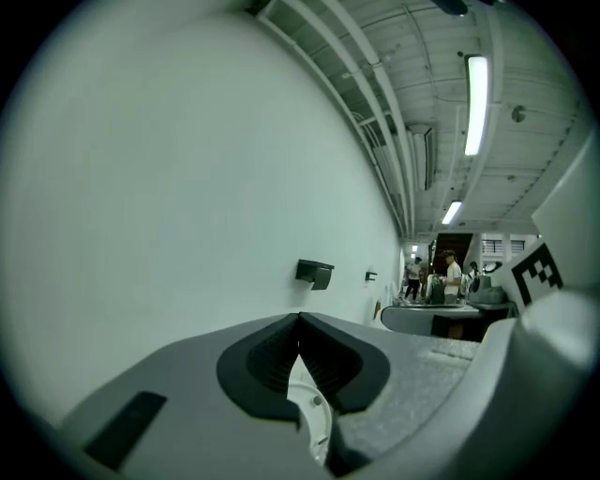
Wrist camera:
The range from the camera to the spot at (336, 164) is 98.1 cm.
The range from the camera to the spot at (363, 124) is 122.9 cm.
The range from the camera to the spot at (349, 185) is 114.8 cm.
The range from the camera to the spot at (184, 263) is 33.6 cm.
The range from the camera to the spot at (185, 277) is 33.7 cm.
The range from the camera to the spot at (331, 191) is 91.8 cm.
